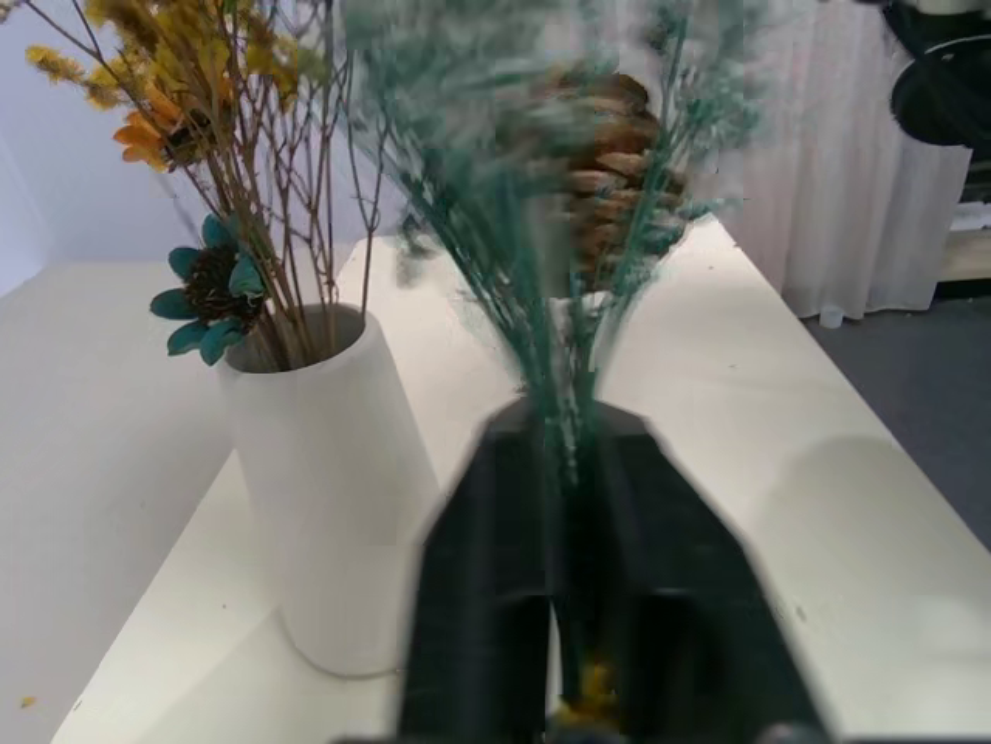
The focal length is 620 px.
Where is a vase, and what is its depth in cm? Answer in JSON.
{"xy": [335, 461], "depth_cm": 20.7}
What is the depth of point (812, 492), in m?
0.305
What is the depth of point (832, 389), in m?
0.373
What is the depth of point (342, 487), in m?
0.212
